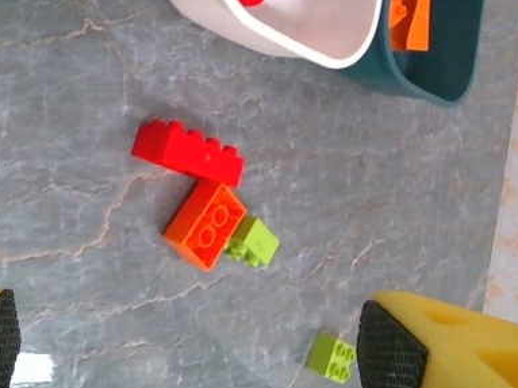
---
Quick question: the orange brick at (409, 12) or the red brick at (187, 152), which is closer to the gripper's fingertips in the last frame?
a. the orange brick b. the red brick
b.
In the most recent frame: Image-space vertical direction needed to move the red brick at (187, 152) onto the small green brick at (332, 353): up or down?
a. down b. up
a.
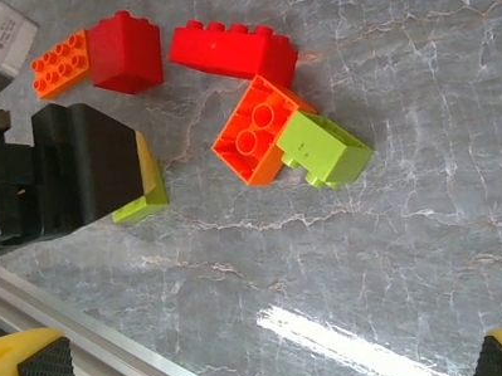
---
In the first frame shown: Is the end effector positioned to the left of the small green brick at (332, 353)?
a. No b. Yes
b.
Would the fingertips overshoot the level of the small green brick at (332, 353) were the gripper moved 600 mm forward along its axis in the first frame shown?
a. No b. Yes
b.
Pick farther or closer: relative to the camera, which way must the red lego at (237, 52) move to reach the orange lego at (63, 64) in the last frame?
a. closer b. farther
b.
